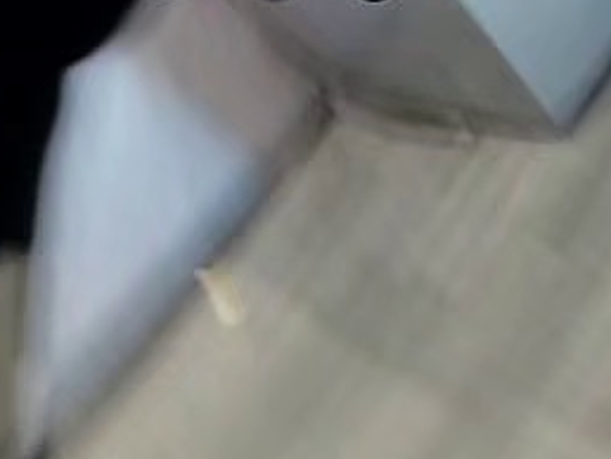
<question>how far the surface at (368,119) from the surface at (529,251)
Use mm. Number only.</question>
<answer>423</answer>
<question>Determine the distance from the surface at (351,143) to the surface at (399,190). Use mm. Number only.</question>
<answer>175</answer>
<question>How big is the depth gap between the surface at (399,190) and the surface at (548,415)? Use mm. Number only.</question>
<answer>318</answer>
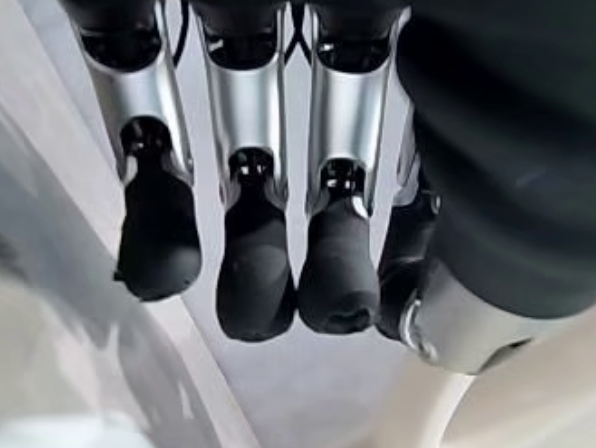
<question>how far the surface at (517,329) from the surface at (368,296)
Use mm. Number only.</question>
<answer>45</answer>
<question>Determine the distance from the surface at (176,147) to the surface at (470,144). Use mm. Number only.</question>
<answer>89</answer>
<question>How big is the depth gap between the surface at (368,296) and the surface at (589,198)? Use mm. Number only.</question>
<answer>68</answer>
